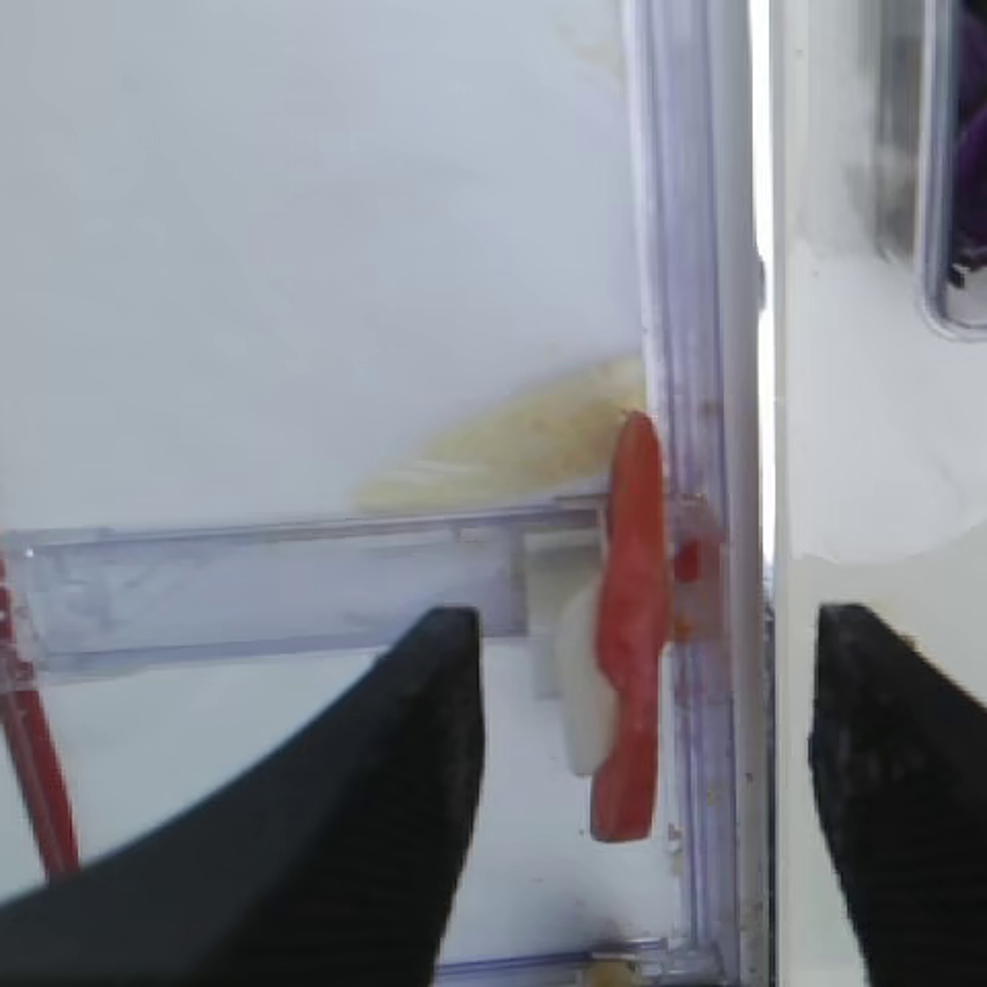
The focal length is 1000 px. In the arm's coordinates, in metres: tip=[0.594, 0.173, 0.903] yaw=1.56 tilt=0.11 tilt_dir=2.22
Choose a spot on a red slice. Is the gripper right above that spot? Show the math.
Red slice: at (634, 615)
Going straight down, the gripper lands at: (602, 435)
Error right in the image ≈ 0.004 m
Error up in the image ≈ -0.028 m
Image right, in the arm's axes = (cos(yaw), sin(yaw)) = (cos(1.56), sin(1.56)) = (0.011, 1.000)
Image up, in the arm's axes = (-sin(yaw), cos(yaw)) = (-1.000, 0.011)
Move = error right * image right + error up * image up = 0.004 * (0.011, 1.000) + (-0.028) * (-1.000, 0.011) = (0.028, 0.004) m
Target = tip + move = (0.594, 0.173) + (0.028, 0.004) = (0.622, 0.177) m
Length of the move = sqrt(0.028^2 + 0.004^2) = 0.028 m
Lined up (within 0.02 m)? 0.028 >= 0.02, so no
